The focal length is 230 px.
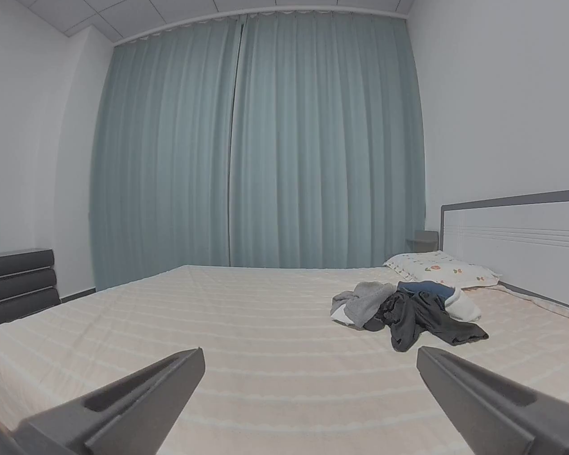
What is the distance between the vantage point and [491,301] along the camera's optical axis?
0.71m

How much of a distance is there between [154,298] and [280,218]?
1.20m

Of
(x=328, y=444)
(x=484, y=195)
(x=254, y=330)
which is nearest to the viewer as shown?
(x=328, y=444)

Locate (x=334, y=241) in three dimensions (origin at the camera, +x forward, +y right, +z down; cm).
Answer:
(189.8, 41.1, 11.3)

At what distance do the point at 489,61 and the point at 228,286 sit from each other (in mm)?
1912

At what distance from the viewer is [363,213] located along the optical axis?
1.88m

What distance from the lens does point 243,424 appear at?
0.30m

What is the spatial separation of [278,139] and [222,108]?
23.90 inches

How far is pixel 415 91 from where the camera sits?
1.79m

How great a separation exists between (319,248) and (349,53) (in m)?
1.85

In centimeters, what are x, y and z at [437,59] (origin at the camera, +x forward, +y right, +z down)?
(137.3, 117.2, -136.0)

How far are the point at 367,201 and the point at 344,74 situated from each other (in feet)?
3.88

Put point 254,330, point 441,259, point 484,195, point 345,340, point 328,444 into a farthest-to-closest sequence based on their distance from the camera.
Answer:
1. point 441,259
2. point 484,195
3. point 254,330
4. point 345,340
5. point 328,444

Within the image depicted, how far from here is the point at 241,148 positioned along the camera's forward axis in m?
1.95

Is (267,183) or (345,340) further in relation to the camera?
(267,183)

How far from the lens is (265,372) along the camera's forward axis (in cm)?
45.3

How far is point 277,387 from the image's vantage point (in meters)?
0.40

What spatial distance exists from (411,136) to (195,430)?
2.29 meters

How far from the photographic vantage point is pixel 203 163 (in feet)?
6.50

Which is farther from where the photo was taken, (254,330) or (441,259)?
(441,259)

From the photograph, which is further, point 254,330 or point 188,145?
point 188,145

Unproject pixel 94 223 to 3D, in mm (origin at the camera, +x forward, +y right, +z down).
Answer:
(2135, -2049, -64)

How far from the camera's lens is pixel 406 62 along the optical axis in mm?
1788
